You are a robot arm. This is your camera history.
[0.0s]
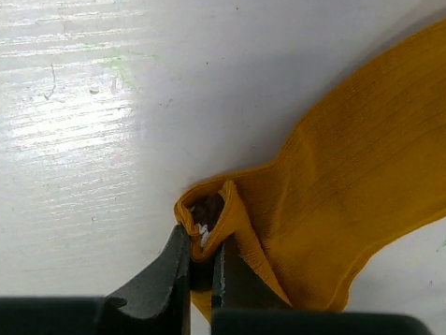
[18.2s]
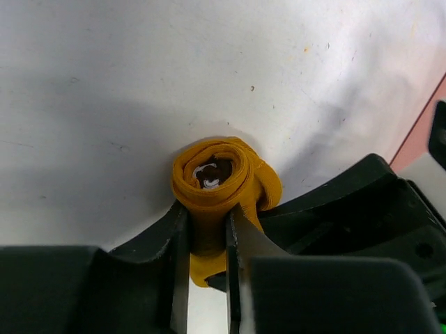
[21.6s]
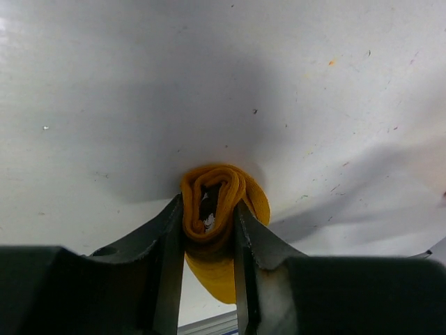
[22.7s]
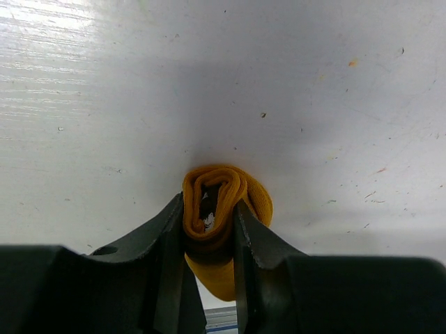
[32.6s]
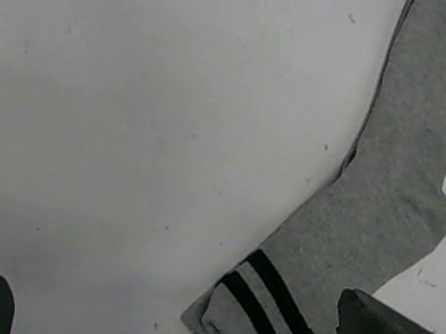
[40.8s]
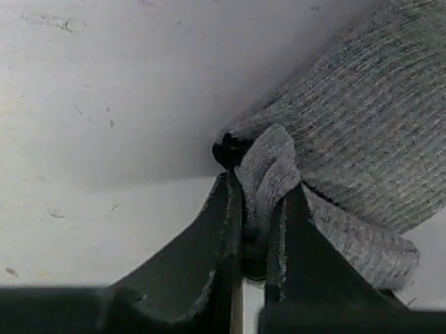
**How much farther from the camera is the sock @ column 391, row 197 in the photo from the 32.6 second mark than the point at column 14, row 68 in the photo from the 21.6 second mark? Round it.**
29 cm

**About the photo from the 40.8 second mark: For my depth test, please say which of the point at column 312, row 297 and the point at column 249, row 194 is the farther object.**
the point at column 249, row 194

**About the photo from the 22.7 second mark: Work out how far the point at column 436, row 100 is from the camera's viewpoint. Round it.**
about 14 cm

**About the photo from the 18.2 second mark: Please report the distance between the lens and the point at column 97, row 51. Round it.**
about 9 cm

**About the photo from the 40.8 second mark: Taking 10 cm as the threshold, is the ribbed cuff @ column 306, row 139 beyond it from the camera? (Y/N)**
Y

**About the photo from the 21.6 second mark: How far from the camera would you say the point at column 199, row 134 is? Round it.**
about 13 cm

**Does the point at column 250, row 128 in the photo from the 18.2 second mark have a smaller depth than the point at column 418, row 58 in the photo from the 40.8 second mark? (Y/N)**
N

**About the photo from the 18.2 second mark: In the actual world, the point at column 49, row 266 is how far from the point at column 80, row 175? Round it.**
about 9 cm

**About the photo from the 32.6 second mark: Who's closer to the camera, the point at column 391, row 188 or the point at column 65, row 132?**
the point at column 65, row 132

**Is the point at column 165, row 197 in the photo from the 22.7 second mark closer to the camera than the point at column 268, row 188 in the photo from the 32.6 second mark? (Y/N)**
Y

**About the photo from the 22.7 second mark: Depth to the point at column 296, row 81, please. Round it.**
about 12 cm

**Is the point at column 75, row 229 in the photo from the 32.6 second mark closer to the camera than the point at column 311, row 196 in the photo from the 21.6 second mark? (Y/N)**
N

